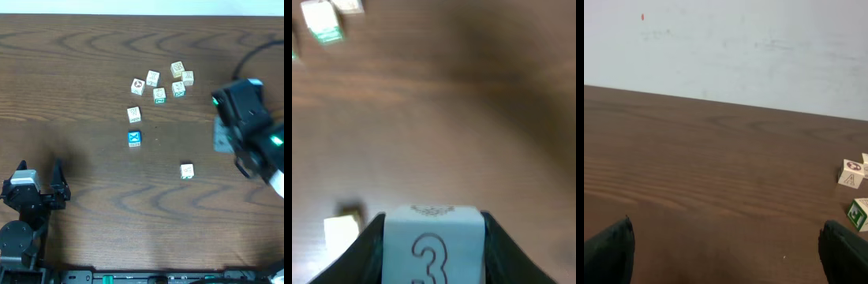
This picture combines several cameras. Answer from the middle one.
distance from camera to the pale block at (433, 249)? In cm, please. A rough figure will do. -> It's roughly 8 centimeters from the lens.
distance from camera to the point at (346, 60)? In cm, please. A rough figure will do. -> It's roughly 31 centimeters from the lens.
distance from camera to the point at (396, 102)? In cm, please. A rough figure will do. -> It's roughly 31 centimeters from the lens.
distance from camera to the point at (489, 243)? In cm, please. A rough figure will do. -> It's roughly 7 centimeters from the lens.
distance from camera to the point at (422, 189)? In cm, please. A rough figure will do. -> It's roughly 30 centimeters from the lens.
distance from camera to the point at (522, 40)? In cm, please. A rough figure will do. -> It's roughly 33 centimeters from the lens.
